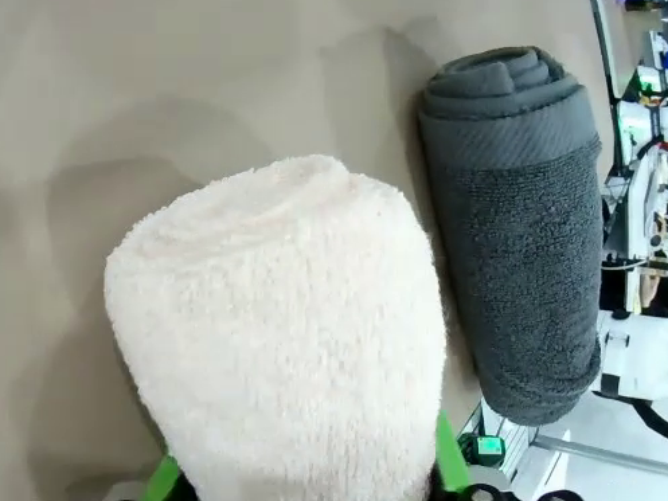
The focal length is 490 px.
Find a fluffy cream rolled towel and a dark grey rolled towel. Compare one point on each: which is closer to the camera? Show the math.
Fluffy cream rolled towel: at (295, 347), depth ~ 9.3 cm
Dark grey rolled towel: at (515, 238), depth ~ 19.2 cm
Comparison: 9.3 < 19.2
Answer: fluffy cream rolled towel
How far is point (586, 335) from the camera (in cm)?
22.1
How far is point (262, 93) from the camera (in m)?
0.150
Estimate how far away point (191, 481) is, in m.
0.112
